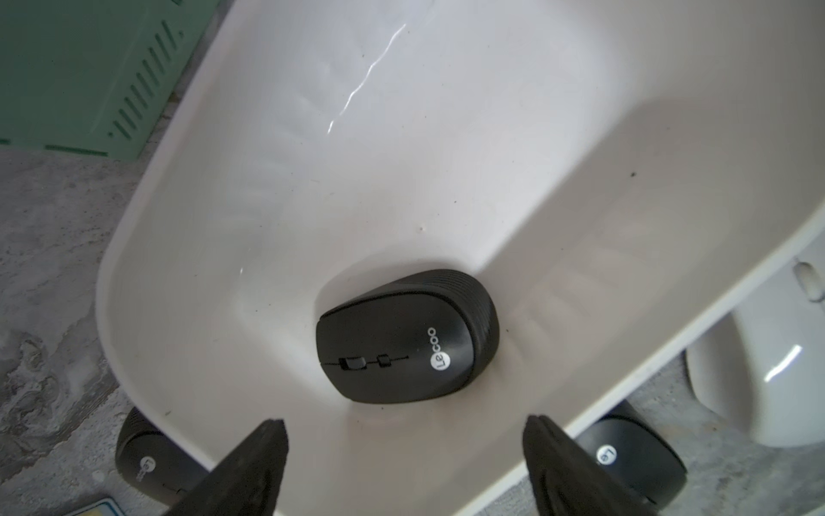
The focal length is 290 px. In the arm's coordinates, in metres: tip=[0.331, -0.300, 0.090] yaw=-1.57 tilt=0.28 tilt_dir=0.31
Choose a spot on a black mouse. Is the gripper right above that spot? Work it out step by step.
Black mouse: at (408, 341)
Spot straight below the gripper: (413, 359)
Error right in the image ≈ -0.003 m
Error up in the image ≈ 0.008 m
Image right, in the arm's axes = (cos(yaw), sin(yaw)) = (cos(-1.57), sin(-1.57)) = (0.001, -1.000)
Image up, in the arm's axes = (-sin(yaw), cos(yaw)) = (1.000, 0.001)
Move = error right × image right + error up × image up = -0.003 × (0.001, -1.000) + 0.008 × (1.000, 0.001) = (0.008, 0.003) m
Goal = tip + move = (0.331, -0.300) + (0.008, 0.003) = (0.339, -0.297) m
Distance to move = √(0.008² + 0.003²) = 0.009 m
Lined up (within 0.02 m)? 0.009 < 0.02, so yes
